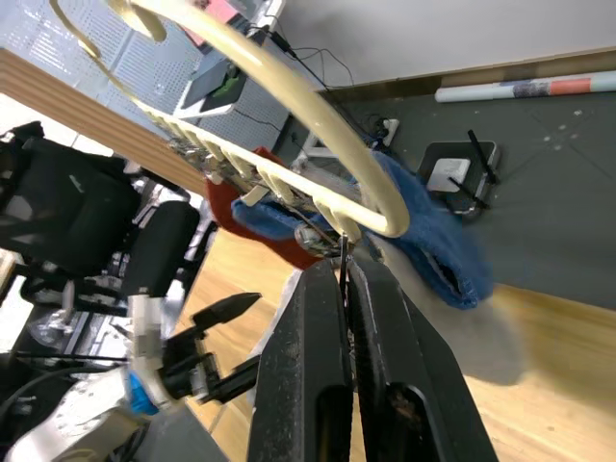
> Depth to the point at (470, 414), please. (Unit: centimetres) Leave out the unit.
5.8
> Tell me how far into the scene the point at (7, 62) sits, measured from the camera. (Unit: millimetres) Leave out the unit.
371
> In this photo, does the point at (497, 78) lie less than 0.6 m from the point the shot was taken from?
no
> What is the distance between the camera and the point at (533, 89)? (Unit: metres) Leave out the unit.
1.133
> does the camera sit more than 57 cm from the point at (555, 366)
no
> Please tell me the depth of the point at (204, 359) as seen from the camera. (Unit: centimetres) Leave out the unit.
32.7
